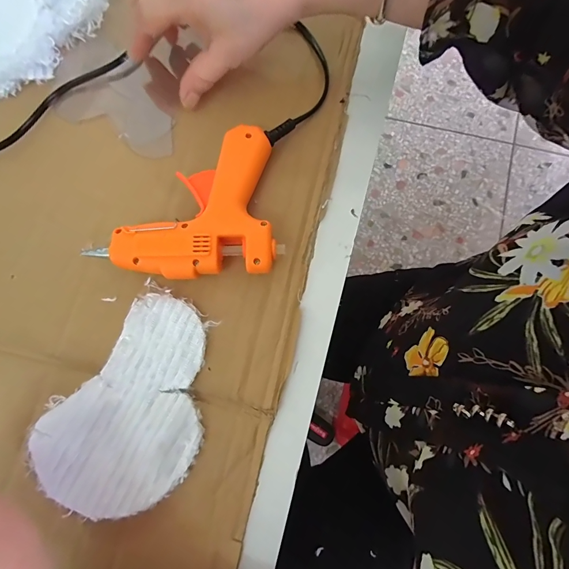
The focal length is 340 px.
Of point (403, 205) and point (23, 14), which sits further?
point (403, 205)

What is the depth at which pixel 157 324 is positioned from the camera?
240 millimetres

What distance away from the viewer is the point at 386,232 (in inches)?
43.57

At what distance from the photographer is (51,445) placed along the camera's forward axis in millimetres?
219

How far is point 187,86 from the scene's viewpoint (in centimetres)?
26.7

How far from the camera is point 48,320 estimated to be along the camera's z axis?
0.833 ft

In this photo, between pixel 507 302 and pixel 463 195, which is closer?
pixel 507 302

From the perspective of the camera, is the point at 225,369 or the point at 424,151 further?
the point at 424,151

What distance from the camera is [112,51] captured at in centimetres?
29.3

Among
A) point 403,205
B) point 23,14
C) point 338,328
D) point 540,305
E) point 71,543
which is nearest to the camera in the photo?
point 540,305

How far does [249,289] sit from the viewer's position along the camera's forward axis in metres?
0.254

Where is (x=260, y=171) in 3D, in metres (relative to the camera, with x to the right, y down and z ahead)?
(-0.018, -0.086, 0.259)

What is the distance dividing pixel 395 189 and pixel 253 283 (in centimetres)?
102.1

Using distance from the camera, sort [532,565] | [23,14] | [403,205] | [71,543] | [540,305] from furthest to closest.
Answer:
[403,205] > [23,14] > [71,543] > [540,305] > [532,565]

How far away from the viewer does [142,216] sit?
26.7 centimetres

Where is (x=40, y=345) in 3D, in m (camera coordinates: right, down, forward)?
(-0.178, 0.044, 0.250)

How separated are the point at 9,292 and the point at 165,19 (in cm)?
22.6

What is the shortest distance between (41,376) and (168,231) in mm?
137

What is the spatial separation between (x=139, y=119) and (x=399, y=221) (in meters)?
0.967

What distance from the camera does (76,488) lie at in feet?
0.705

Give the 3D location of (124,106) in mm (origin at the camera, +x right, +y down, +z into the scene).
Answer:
(-134, -150, 287)

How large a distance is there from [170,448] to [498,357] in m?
0.211

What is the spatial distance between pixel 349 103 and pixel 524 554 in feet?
1.026
